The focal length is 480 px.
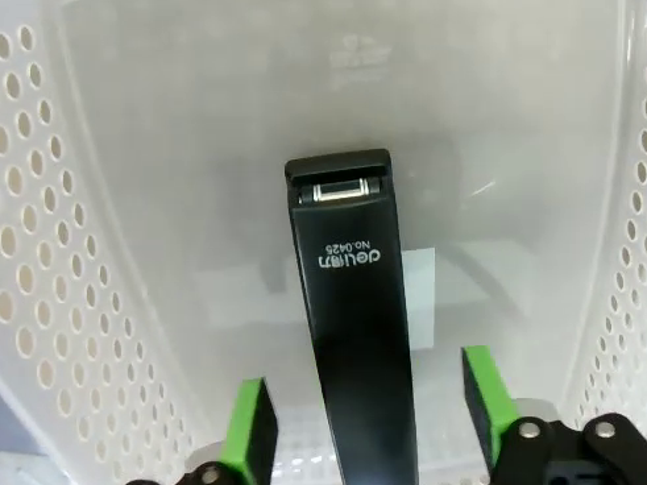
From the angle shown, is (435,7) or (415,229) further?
(415,229)

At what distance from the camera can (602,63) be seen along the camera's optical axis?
0.428ft

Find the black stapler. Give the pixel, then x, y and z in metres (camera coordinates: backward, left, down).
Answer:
[353, 334], at (-0.134, -0.008, 0.026)

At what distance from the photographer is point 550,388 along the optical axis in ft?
0.698

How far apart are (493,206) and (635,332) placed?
0.262ft

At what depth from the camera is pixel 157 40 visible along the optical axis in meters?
0.125

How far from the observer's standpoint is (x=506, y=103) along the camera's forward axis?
0.138m

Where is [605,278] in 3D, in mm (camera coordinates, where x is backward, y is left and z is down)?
(-174, -116, 15)

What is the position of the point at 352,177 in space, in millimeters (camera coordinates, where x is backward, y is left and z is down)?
(-124, -8, -17)

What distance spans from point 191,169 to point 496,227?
106 mm

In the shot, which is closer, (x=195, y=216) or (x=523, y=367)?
(x=195, y=216)

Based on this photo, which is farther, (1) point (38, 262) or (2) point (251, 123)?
(2) point (251, 123)

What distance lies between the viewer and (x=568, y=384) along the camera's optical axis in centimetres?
21.2

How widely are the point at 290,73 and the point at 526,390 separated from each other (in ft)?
0.596

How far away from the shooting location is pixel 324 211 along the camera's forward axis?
119mm

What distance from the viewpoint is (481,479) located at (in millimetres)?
235

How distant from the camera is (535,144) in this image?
146 millimetres

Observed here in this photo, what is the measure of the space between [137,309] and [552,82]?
0.546 feet
